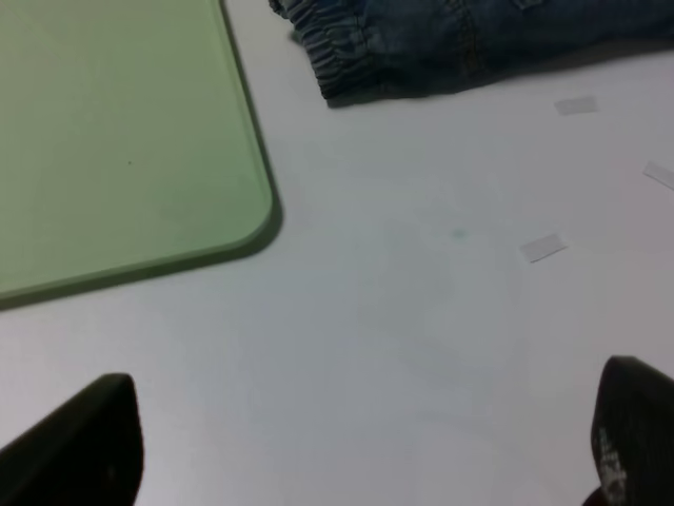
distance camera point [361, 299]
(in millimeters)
roughly 382mm
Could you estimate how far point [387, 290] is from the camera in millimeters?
roughly 385mm
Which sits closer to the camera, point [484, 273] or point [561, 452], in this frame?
point [561, 452]
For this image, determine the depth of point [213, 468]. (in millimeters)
roughly 329mm
